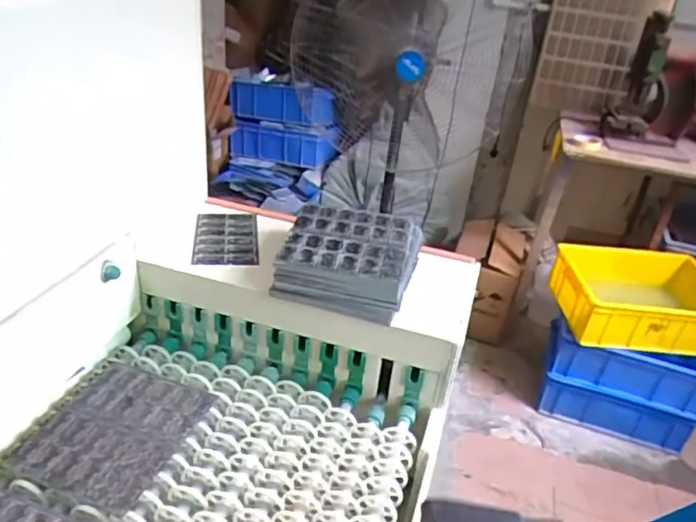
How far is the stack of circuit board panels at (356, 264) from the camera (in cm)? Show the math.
Opposite edges: (283, 243), (411, 275)
Physical span ≈ 17.5 cm
Span in the image = √((411 - 283)² + (275 - 243)²) = 132 px
Focal length ≈ 590 px
Distance from the camera = focal length · physical span / span in the image = 590 · 17.5 / 132 = 78.2 cm
